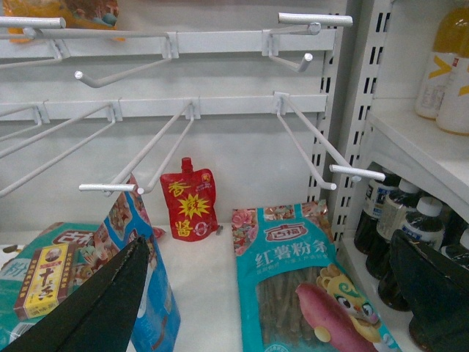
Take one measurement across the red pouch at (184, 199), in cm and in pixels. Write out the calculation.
True size: about 9.1 cm
Endpoints: (166, 204), (214, 193)
Apparent size = sqrt((214 - 166)^2 + (204 - 193)^2) = 49 px
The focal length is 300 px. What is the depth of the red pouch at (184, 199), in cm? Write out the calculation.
Distance from the camera = focal length * true size / apparent size = 300 * 9.1 / 49 = 55.7 cm
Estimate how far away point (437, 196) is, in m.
0.342
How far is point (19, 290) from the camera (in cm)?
41.7
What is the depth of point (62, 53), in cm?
43.5
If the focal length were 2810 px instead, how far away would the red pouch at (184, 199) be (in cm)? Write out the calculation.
Distance from the camera = focal length * true size / apparent size = 2810 * 9.1 / 49 = 521.9 cm
